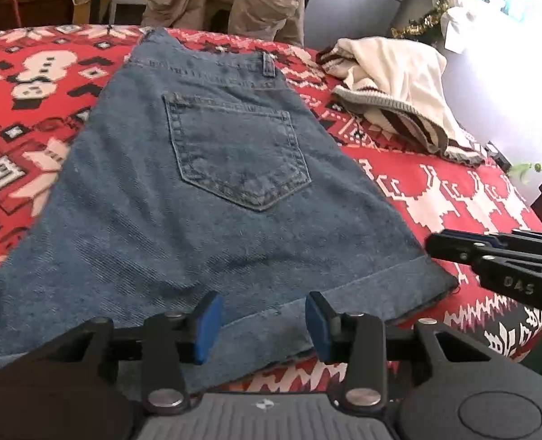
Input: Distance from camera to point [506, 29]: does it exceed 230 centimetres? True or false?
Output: False.
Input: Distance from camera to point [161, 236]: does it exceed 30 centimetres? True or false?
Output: False.
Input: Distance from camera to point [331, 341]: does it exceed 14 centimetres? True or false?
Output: False.
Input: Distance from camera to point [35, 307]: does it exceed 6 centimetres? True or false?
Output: True.
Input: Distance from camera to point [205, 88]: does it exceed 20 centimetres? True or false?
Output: True.
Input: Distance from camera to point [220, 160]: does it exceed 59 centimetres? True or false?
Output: False.
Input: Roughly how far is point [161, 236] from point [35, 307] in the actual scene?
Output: Around 8.5 centimetres.
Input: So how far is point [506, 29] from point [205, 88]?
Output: Around 136.0 centimetres.
